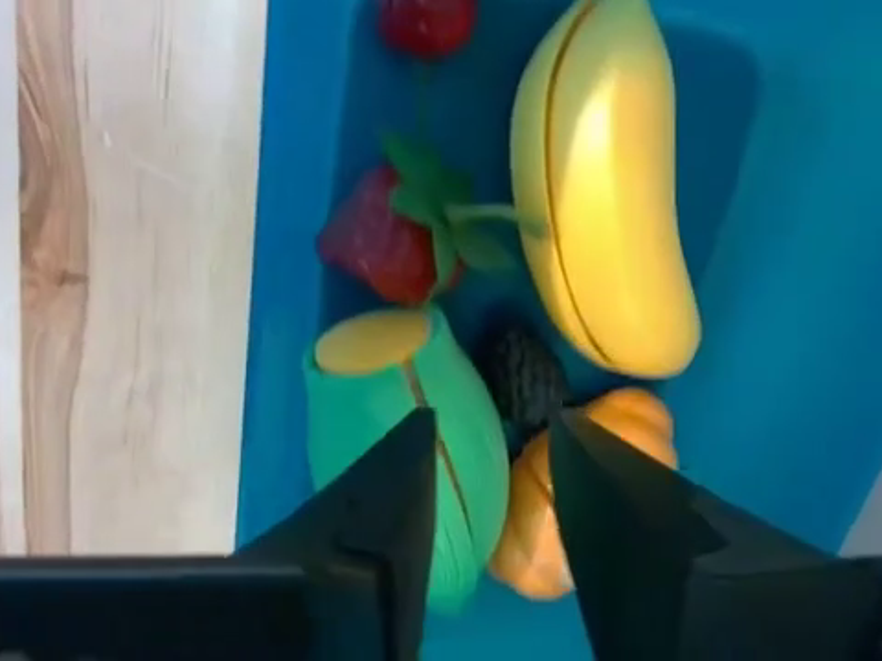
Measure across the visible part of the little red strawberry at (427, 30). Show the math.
Physical span ≈ 1.9 cm
Opposite edges: (381, 30), (471, 30)
Span in the image = 471 − 381 = 90 px
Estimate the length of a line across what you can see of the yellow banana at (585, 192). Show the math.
Physical span ≈ 3.5 cm
Opposite edges: (514, 200), (673, 183)
Span in the image = √((673 − 514)² + (200 − 183)²) = 160 px
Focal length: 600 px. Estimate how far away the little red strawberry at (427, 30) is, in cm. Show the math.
Distance = focal length × physical span ÷ span in the image = 600 × 1.9 ÷ 90 = 12.7 cm
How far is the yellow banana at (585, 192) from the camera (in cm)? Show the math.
Distance = focal length × physical span ÷ span in the image = 600 × 3.5 ÷ 160 = 13.1 cm
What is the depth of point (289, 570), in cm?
3.5
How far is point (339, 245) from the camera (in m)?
0.130
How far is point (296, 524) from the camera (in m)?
0.064
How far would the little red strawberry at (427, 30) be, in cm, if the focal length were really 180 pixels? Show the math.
Distance = focal length × physical span ÷ span in the image = 180 × 1.9 ÷ 90 = 3.8 cm
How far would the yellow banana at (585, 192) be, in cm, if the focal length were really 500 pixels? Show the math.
Distance = focal length × physical span ÷ span in the image = 500 × 3.5 ÷ 160 = 10.9 cm
